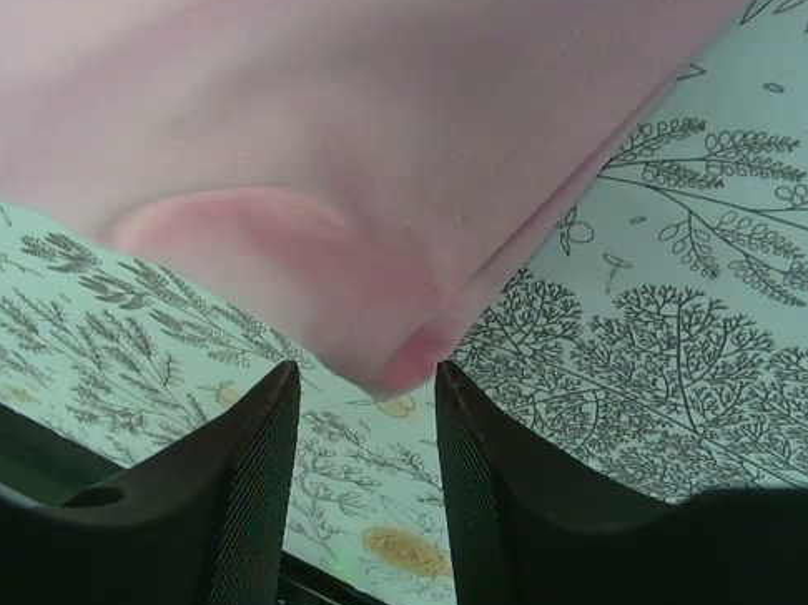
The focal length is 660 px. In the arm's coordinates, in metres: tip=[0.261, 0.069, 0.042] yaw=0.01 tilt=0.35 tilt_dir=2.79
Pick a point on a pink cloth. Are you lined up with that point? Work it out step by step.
Pink cloth: at (331, 100)
Where the gripper would land: (402, 292)
Gap right in the image ≈ -0.017 m
Gap up in the image ≈ 0.051 m
Image right, in the arm's axes = (cos(yaw), sin(yaw)) = (cos(0.01), sin(0.01)) = (1.000, 0.010)
Image up, in the arm's axes = (-sin(yaw), cos(yaw)) = (-0.010, 1.000)
Move = gap right × image right + gap up × image up = -0.017 × (1.000, 0.010) + 0.051 × (-0.010, 1.000) = (-0.018, 0.051) m
Target = tip + move = (0.261, 0.069) + (-0.018, 0.051) = (0.243, 0.120) m
Distance to move = √((-0.018)² + 0.051²) = 0.054 m
Lined up (within 0.02 m)? 0.054 ≥ 0.02, so no
